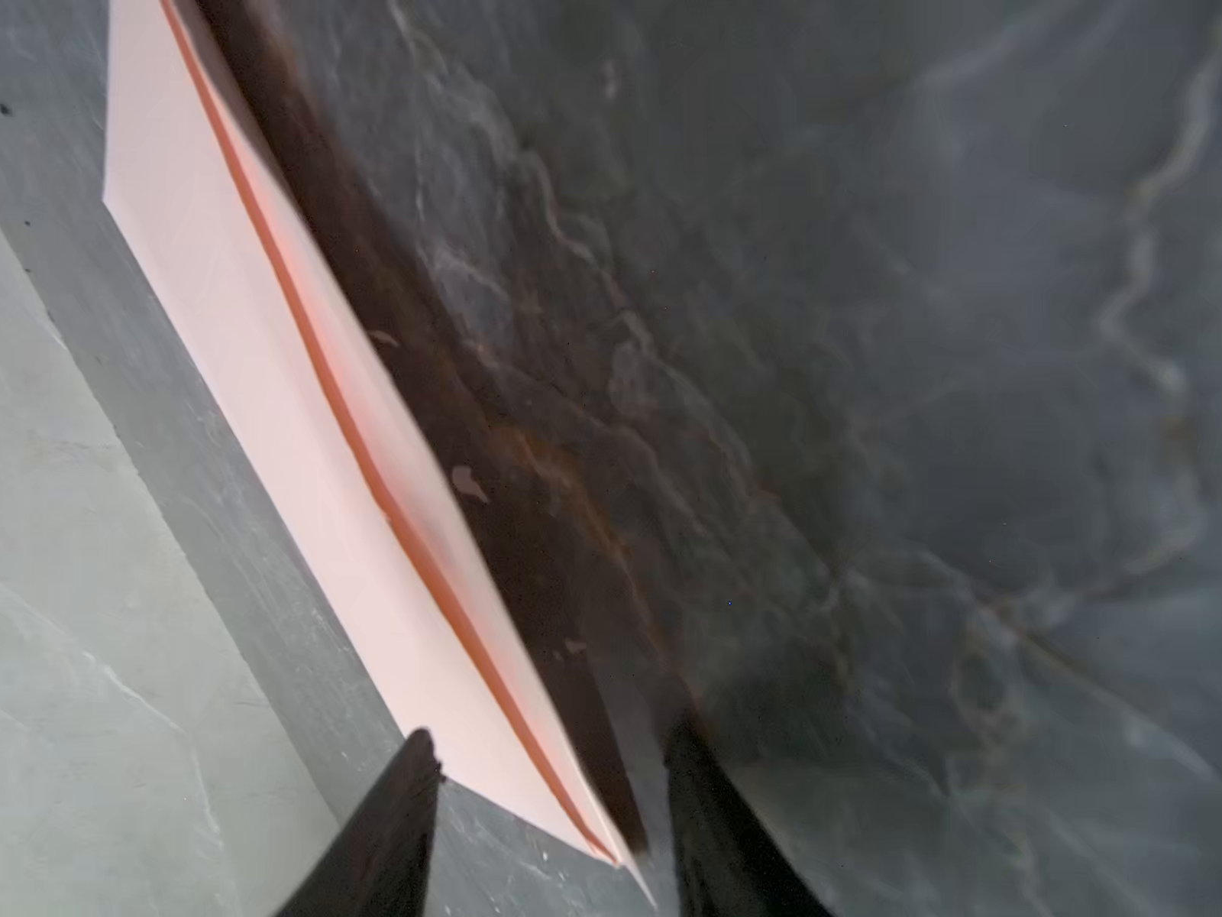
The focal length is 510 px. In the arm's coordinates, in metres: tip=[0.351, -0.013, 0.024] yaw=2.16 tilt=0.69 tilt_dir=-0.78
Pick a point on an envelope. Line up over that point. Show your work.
Envelope: at (196, 196)
Going straight down, the gripper lands at: (607, 694)
Gap right in the image: about -0.121 m
Gap up in the image: about 0.076 m
Image right, in the arm's axes = (cos(yaw), sin(yaw)) = (cos(2.16), sin(2.16)) = (-0.556, 0.831)
Image up, in the arm's axes = (-sin(yaw), cos(yaw)) = (-0.831, -0.556)
Move = gap right * image right + gap up * image up = -0.121 * (-0.556, 0.831) + 0.076 * (-0.831, -0.556) = (0.004, -0.143) m
Target = tip + move = (0.351, -0.013) + (0.004, -0.143) = (0.355, -0.156) m
Length of the move = sqrt(0.004^2 + (-0.143)^2) = 0.143 m
Lined up to begin with (within 0.02 m)? 0.143 >= 0.02, so no
